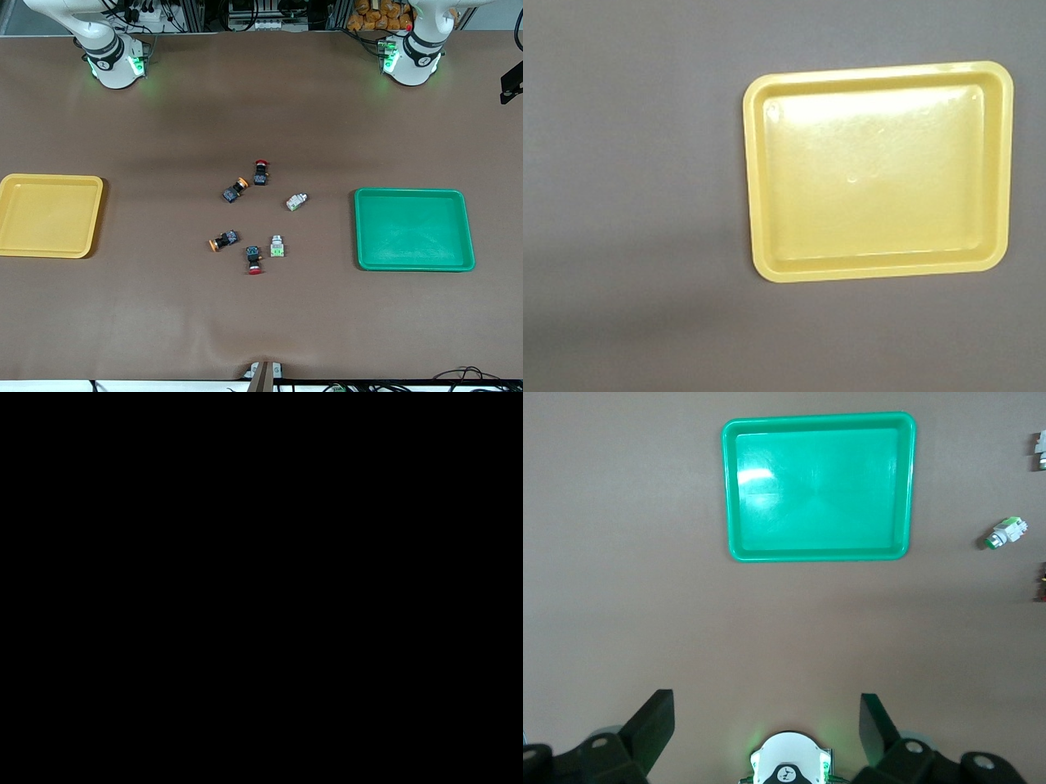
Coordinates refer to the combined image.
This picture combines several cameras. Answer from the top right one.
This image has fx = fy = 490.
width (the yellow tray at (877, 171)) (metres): 0.334
